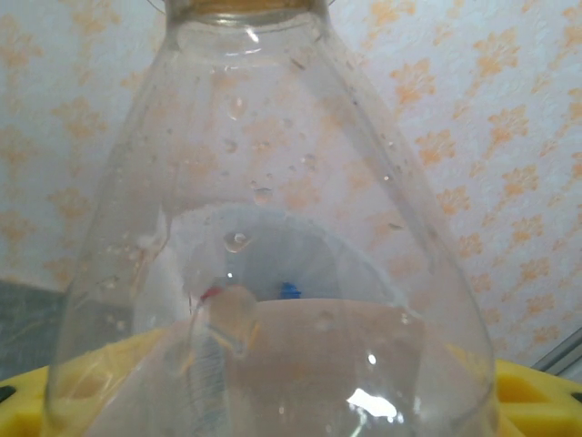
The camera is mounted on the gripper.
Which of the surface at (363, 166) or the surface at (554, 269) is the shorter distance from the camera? The surface at (363, 166).
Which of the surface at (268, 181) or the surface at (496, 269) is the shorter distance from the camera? The surface at (268, 181).
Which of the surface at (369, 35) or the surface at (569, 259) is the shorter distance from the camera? The surface at (369, 35).
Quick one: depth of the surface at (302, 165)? 411 millimeters.
